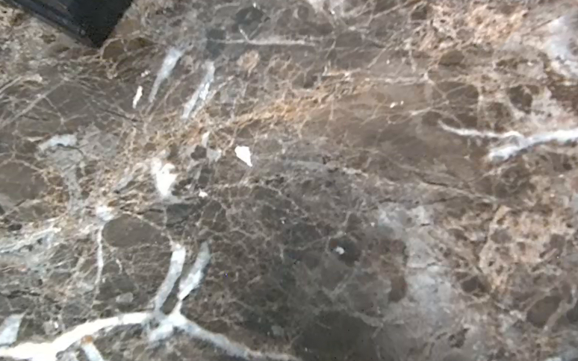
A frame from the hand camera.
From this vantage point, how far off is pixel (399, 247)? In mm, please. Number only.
171

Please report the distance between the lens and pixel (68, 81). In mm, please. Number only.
201

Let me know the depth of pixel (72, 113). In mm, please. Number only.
197

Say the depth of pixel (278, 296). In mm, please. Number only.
169

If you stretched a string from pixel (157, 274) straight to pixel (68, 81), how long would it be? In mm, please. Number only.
86

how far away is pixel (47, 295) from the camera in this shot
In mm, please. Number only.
174

